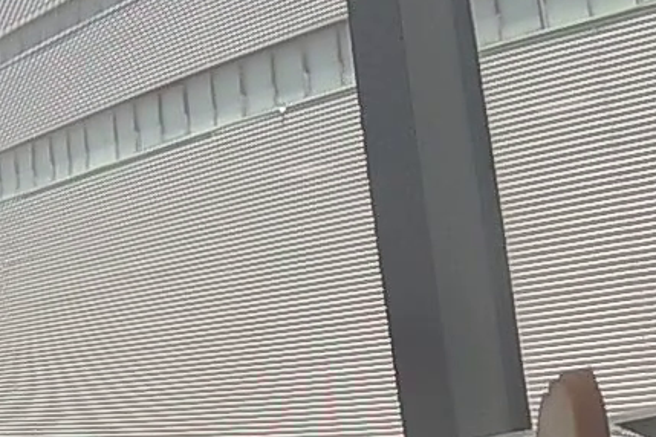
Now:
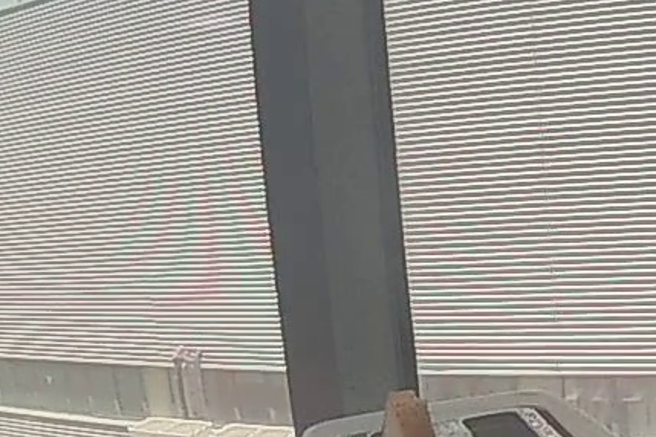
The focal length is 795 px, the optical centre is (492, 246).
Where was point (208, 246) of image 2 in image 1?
[318, 373]
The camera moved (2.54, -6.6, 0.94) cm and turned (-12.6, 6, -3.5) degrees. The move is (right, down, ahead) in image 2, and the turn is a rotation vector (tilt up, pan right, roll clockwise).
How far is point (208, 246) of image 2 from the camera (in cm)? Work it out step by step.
In image 1: (318, 373)
Lens distortion: too large to triangulate
Depth ≈ 88.9 cm
